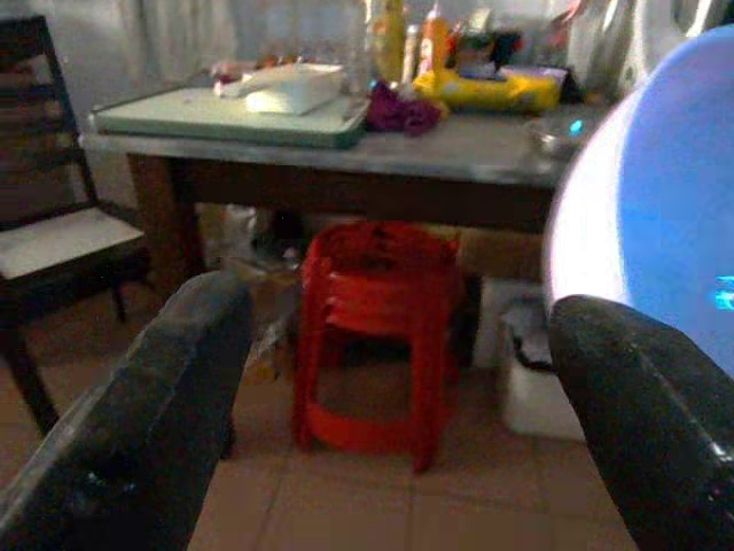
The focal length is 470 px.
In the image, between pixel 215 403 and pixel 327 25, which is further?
pixel 327 25

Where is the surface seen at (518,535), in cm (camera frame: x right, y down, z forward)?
(28.9, 51.5, 92.2)

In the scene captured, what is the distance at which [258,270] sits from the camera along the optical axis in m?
1.071

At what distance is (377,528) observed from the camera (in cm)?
92.2

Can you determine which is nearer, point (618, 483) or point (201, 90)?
point (618, 483)

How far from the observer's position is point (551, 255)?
0.162m

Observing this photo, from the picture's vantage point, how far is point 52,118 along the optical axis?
110.8 cm

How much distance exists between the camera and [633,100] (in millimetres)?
144

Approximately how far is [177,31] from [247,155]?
0.696 meters

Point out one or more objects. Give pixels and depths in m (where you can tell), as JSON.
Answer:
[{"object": "red stool", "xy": [379, 321], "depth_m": 0.864}, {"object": "green tray", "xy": [219, 115]}]

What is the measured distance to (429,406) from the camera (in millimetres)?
954

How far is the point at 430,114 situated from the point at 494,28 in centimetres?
41.0

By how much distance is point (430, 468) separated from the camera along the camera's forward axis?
1054 millimetres

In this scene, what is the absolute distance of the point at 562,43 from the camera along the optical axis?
1.011 meters

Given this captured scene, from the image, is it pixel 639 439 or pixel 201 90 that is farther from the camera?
pixel 201 90

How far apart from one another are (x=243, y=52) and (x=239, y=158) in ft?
2.031

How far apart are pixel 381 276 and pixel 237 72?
1.590 ft

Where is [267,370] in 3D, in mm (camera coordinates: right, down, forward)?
(-271, 241, 1196)
